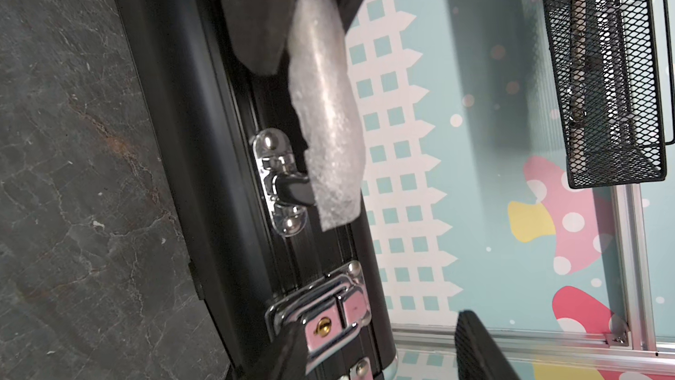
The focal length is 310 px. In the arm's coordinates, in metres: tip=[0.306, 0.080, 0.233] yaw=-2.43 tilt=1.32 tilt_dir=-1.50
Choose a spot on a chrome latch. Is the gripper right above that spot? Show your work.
Chrome latch: at (331, 306)
Going straight down, the gripper lands at: (10, 330)
Gap right in the picture: about 0.008 m
Gap up in the picture: about 0.011 m
Picture right, in the arm's axes = (cos(yaw), sin(yaw)) = (cos(-2.43), sin(-2.43)) = (-0.757, -0.653)
Picture up, in the arm's axes = (-sin(yaw), cos(yaw)) = (0.653, -0.757)
Move = gap right * picture right + gap up * picture up = 0.008 * (-0.757, -0.653) + 0.011 * (0.653, -0.757) = (0.001, -0.014) m
Target = tip + move = (0.306, 0.080) + (0.001, -0.014) = (0.307, 0.066) m
Distance to move = sqrt(0.001^2 + (-0.014)^2) = 0.014 m
Lined up (within 0.02 m)? 0.014 < 0.02, so yes
